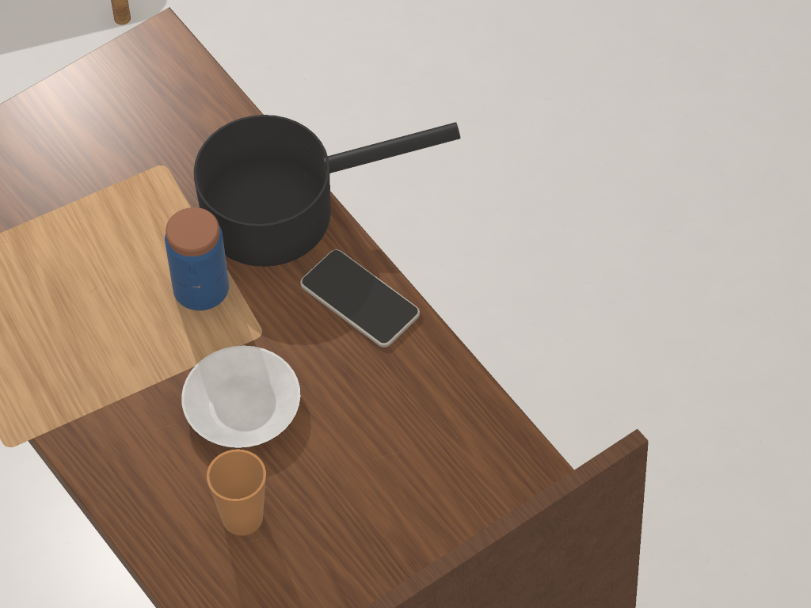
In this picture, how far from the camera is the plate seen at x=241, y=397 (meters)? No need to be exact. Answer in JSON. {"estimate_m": 3.9}
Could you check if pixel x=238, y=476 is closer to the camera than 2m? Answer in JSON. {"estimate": false}
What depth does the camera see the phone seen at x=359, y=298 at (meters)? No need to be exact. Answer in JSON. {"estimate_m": 3.9}
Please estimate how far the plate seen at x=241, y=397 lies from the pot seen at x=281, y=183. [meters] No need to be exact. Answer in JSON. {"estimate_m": 0.3}
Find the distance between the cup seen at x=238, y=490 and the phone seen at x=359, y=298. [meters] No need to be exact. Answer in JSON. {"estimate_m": 0.3}
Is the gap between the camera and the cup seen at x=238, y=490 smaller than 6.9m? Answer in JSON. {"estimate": true}
